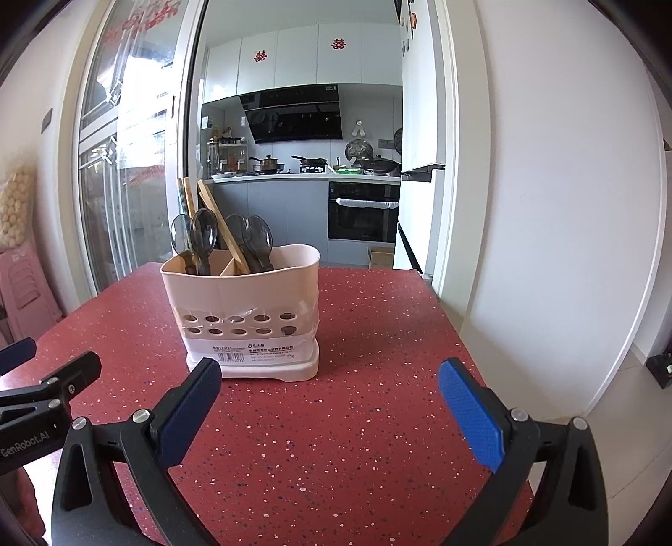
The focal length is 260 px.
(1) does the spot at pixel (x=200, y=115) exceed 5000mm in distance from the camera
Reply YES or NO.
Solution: NO.
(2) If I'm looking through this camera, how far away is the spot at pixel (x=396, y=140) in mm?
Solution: I'd estimate 2002mm.
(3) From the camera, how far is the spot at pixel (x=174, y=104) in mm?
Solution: Maybe 455mm.
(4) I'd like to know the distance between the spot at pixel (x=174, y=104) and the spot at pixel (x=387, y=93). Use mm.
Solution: Around 1970mm, point to point.
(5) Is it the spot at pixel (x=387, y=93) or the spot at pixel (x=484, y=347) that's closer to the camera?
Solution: The spot at pixel (x=484, y=347), I think.
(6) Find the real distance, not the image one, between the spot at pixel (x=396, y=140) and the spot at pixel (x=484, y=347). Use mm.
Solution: Close to 2120mm.
